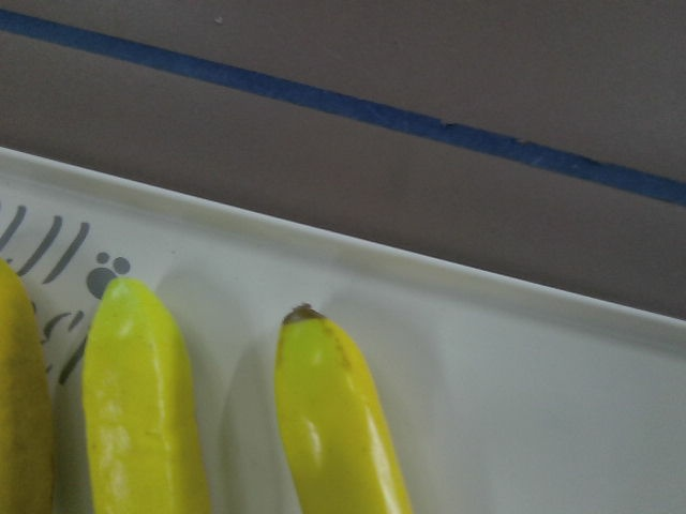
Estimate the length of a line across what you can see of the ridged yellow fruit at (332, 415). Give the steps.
Actual span ≈ 3.4 cm
Endpoints: (280, 431), (378, 402)
Span in pixels = √((378 − 280)² + (431 − 402)²) = 102 px
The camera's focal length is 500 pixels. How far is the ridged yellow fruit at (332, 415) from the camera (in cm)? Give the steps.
Depth = focal length × actual span ÷ span in pixels = 500 × 3.4 ÷ 102 = 16.7 cm
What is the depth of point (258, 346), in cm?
19.5
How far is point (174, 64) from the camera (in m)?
0.217
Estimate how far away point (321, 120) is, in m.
0.211
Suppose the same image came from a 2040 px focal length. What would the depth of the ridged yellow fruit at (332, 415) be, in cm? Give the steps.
Depth = focal length × actual span ÷ span in pixels = 2040 × 3.4 ÷ 102 = 68.0 cm
